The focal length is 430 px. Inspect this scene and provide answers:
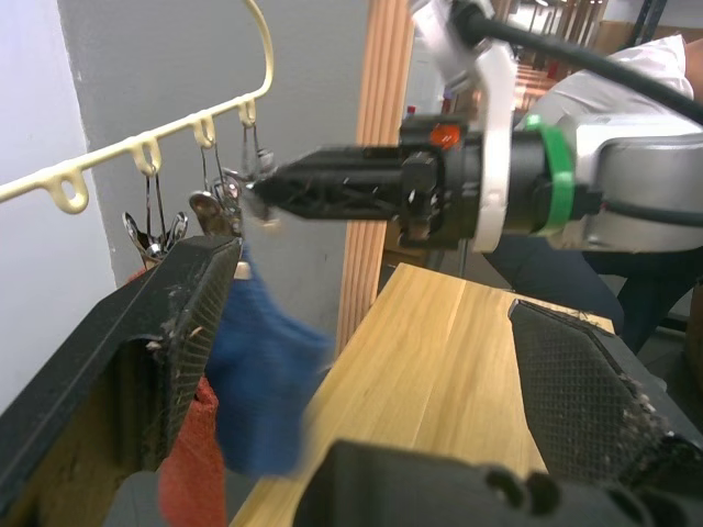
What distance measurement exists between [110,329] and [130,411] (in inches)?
0.47

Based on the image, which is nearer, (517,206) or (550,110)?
(517,206)

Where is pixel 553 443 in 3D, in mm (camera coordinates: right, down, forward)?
(38, 33, 79)

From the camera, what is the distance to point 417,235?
19.2cm

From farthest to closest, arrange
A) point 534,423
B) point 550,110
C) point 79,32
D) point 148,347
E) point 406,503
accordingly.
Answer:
1. point 550,110
2. point 79,32
3. point 534,423
4. point 148,347
5. point 406,503

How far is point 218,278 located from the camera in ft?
0.258

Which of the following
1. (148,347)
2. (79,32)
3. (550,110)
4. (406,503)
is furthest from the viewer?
(550,110)

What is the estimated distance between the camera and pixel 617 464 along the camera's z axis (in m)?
0.065

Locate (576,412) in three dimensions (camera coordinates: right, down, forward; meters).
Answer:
(0.040, 0.026, 0.075)

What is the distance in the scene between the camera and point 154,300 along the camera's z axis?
0.066 meters

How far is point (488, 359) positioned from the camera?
1.481 feet

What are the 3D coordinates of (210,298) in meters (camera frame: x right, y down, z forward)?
(-0.024, 0.006, 0.075)

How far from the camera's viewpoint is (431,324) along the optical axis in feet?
1.671

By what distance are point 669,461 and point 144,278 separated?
83 mm

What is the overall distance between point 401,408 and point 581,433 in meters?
0.357

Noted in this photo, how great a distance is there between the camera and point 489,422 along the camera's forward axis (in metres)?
0.391

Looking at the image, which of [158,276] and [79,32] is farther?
[79,32]

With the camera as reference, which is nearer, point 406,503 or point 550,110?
point 406,503

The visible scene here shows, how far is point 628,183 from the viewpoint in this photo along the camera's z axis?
0.175 meters

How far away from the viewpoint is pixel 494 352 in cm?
45.7

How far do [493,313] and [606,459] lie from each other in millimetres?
463

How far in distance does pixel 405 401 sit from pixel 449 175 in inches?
11.60

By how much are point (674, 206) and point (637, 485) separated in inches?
6.02
